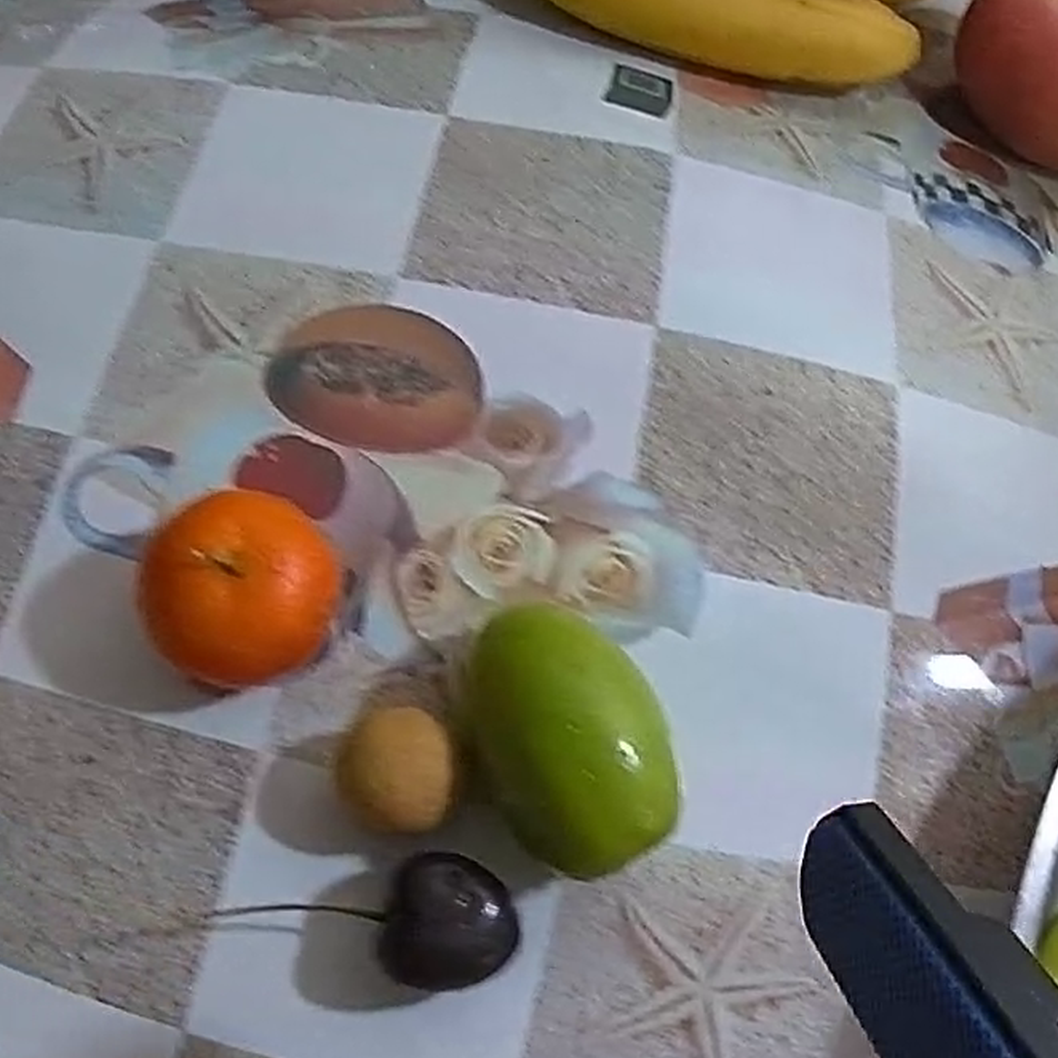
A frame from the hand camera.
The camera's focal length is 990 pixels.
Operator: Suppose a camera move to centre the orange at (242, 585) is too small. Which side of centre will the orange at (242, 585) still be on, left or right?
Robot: Left
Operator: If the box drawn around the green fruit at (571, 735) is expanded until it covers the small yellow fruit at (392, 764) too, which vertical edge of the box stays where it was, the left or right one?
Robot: Right
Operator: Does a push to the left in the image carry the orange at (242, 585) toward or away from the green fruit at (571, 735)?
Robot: Away from
